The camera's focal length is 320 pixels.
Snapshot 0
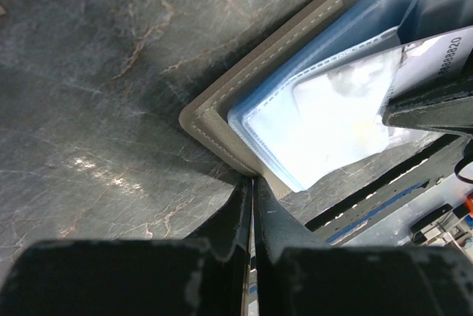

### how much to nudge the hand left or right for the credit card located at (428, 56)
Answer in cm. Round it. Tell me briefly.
Should be 6 centimeters right.

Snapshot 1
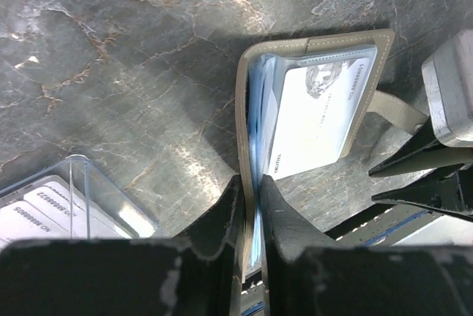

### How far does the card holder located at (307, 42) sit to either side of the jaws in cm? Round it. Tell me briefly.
Around 3 centimeters right.

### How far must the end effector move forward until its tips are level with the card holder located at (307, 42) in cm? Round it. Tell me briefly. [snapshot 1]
7 centimeters more.

